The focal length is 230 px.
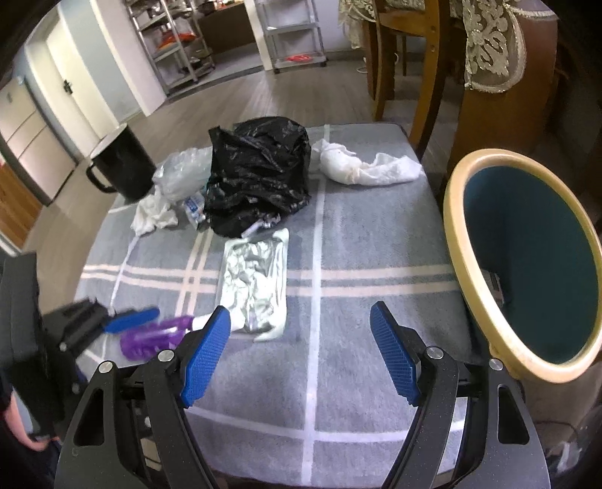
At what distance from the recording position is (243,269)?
195 millimetres

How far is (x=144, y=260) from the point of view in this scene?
23.7cm

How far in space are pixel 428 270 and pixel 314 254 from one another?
0.098 meters

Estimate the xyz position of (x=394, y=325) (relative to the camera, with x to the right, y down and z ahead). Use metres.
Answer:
(0.041, 0.034, 0.092)

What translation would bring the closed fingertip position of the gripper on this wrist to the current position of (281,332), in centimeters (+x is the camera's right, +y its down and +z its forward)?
(-1.6, 2.7, 3.8)

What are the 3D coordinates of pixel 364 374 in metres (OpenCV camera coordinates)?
(0.044, 0.088, 0.141)

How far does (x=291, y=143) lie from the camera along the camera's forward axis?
0.666ft

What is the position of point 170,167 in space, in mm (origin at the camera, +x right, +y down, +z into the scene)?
(-158, -98, 234)

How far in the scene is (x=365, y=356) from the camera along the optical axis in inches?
5.82

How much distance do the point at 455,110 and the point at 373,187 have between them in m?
0.913

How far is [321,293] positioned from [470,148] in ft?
1.114

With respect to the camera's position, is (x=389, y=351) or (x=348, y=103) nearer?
(x=389, y=351)

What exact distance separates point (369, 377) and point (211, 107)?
1.409 meters

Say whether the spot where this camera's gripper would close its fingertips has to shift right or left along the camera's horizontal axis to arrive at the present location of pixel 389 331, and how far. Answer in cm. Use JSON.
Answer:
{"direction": "right", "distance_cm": 3.7}

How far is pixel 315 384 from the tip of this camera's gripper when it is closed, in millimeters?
62

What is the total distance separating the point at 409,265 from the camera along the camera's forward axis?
0.575 feet

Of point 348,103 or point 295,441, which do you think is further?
point 348,103

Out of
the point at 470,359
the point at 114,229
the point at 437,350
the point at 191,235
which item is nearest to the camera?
the point at 437,350

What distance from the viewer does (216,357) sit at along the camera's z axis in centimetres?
9.1

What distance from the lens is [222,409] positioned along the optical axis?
14.1cm

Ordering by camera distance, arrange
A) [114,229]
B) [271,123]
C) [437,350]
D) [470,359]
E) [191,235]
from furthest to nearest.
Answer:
[114,229], [191,235], [271,123], [470,359], [437,350]

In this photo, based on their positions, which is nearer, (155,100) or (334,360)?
(334,360)

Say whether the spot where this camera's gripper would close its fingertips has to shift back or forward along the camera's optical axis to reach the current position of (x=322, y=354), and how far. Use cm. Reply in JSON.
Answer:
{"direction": "forward", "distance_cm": 2.6}

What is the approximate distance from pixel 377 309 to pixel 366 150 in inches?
8.47

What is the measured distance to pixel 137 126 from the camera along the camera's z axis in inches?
54.93

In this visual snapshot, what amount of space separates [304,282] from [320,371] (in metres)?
0.072

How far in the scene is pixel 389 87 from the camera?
0.707 metres
